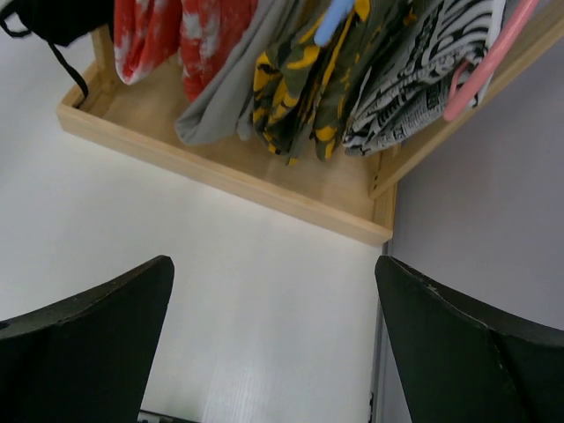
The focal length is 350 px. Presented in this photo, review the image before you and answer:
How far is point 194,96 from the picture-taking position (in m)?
0.492

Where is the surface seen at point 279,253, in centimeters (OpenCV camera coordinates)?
(-0.4, 6.4, 57.4)

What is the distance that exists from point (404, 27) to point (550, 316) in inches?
13.95

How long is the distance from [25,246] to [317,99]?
1.425 ft

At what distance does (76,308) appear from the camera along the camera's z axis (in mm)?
88

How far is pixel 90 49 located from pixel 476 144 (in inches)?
27.81

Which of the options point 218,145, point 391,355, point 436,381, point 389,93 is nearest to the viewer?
point 436,381

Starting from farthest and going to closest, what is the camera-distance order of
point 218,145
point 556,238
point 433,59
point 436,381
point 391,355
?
point 218,145
point 391,355
point 556,238
point 433,59
point 436,381

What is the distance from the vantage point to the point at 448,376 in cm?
8.7

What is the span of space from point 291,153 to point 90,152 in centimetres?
32.5

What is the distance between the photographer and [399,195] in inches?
29.72

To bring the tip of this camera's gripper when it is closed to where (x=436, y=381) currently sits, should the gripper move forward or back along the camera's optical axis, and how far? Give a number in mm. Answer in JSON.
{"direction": "back", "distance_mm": 56}

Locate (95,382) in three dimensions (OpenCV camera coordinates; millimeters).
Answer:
(-47, 43, 87)

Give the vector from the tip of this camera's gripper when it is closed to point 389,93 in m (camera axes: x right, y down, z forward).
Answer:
(0.117, -0.146, 0.210)

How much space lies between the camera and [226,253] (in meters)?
0.548

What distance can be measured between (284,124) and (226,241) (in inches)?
8.36

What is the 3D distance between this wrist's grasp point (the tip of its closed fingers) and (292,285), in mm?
420

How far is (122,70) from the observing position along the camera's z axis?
1.346ft

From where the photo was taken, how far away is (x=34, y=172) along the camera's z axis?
50.9 centimetres

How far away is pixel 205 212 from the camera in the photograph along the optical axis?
0.564m

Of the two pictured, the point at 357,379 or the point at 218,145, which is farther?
the point at 218,145

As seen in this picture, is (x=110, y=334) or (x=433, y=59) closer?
(x=110, y=334)

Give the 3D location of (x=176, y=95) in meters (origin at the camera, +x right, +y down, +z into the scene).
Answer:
(-0.195, -0.220, 0.636)

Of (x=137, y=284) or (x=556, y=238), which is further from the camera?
(x=556, y=238)

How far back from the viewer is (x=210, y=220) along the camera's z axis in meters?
0.561

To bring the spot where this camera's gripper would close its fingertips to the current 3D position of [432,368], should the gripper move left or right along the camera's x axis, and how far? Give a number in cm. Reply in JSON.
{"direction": "right", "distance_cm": 4.6}

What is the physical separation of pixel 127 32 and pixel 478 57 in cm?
34.6
